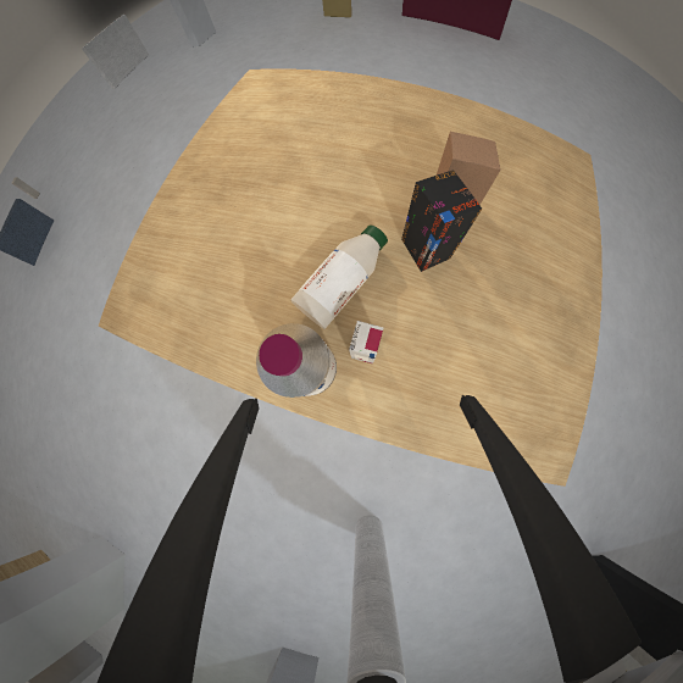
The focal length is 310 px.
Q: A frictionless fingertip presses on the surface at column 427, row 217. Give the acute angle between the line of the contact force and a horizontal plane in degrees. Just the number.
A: 0
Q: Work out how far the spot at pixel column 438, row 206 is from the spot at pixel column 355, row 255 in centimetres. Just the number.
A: 10.4
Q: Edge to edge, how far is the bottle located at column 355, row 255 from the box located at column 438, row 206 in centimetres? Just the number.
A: 2.5
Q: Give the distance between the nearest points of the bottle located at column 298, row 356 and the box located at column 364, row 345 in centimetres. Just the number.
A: 1.8
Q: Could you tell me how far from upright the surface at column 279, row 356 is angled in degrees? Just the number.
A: 90
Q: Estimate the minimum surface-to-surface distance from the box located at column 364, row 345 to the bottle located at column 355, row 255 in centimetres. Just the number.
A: 2.9
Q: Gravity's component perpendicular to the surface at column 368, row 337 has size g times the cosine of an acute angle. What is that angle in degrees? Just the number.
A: 0
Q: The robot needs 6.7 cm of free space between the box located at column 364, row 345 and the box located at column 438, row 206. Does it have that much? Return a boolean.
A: True
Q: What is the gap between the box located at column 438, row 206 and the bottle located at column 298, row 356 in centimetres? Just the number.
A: 14.4
